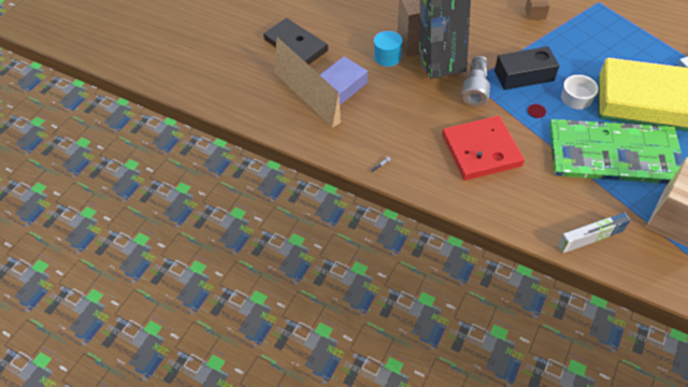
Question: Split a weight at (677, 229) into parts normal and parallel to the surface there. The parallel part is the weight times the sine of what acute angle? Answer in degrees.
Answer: 90

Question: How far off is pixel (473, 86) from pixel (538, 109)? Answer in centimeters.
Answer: 8.2

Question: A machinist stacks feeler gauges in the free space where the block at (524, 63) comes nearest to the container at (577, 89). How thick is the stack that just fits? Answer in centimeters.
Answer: 1.6

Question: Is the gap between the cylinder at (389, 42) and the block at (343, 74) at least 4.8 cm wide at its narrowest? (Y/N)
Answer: N

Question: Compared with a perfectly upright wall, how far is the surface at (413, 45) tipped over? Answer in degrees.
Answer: 0

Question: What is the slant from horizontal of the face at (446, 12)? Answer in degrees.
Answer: 77

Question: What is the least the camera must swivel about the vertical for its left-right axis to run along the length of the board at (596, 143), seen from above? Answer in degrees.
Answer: 7

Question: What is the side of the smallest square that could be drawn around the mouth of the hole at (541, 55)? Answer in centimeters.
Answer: 1.7

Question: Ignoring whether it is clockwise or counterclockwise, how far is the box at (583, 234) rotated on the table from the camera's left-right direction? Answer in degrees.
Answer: 20

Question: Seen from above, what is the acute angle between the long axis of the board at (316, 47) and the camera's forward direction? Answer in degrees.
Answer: 43

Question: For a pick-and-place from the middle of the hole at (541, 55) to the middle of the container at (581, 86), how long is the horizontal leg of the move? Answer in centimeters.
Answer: 5.8

